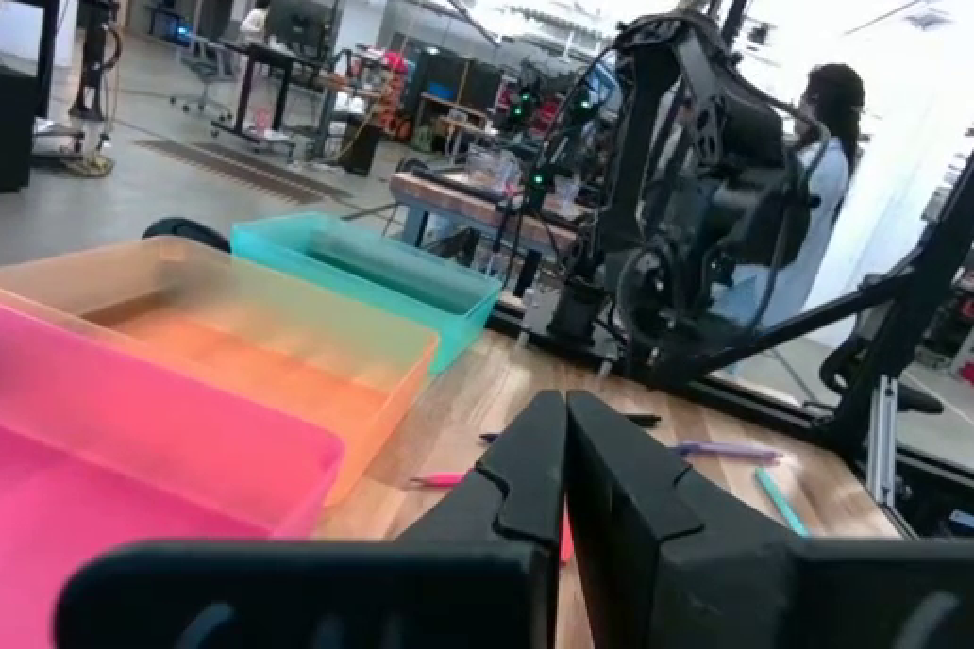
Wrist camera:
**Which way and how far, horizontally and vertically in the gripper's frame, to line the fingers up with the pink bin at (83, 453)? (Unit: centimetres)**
25.5 cm to the left, 13.4 cm down.

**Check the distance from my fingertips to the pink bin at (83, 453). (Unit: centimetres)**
About 34.9 cm.

